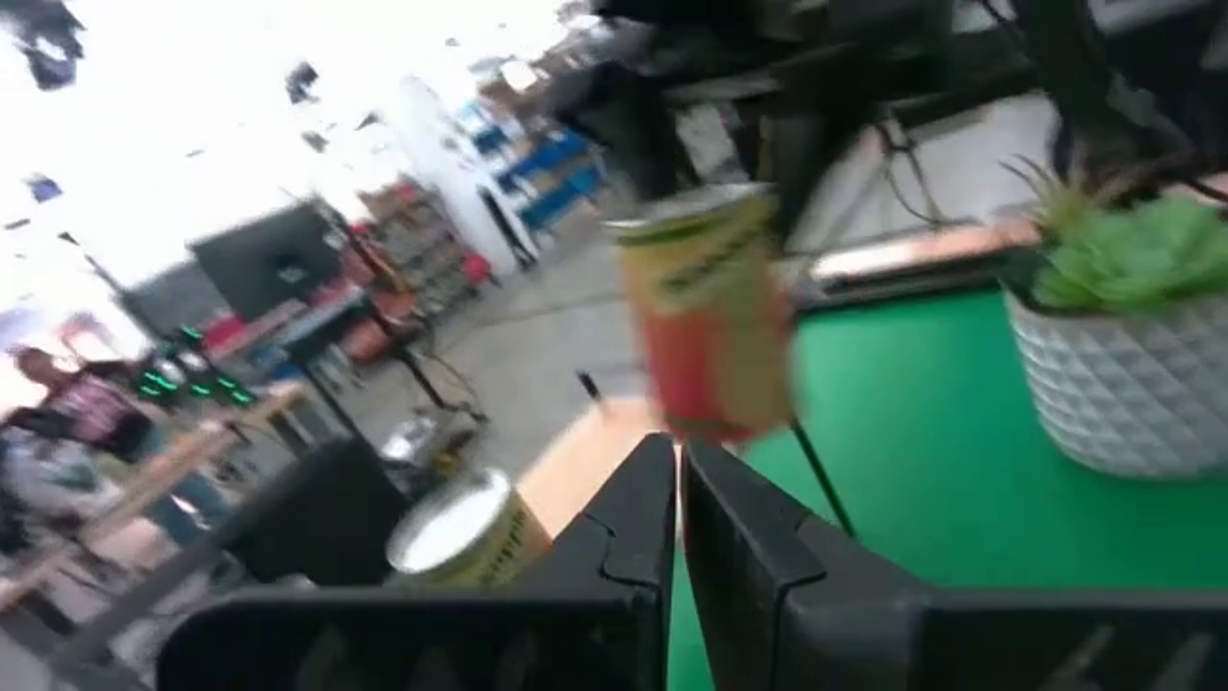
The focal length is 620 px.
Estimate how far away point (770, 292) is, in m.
0.247
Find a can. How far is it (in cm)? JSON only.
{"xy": [710, 308], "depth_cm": 24.3}
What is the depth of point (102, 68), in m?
3.875
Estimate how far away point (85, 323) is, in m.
3.655
